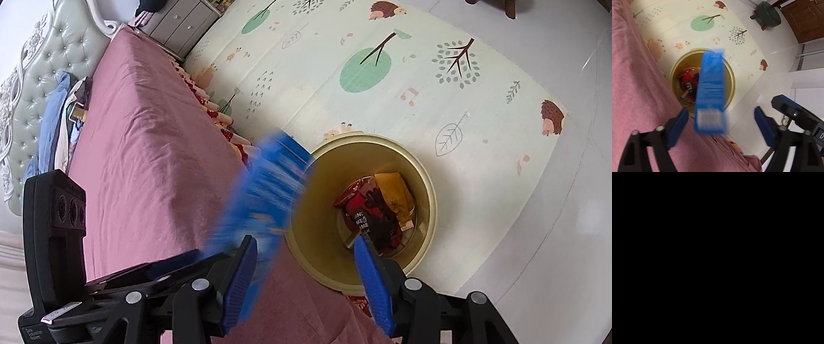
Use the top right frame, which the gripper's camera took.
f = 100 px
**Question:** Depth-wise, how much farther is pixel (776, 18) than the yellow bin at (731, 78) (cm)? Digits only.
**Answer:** 28.9

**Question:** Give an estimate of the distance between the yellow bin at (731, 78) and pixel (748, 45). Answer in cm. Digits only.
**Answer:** 55.8

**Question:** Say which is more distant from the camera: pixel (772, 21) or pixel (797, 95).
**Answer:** pixel (797, 95)

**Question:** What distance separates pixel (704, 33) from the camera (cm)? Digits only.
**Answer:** 65.9

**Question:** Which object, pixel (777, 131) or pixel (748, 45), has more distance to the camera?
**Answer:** pixel (748, 45)

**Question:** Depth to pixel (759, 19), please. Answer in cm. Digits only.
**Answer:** 94.6

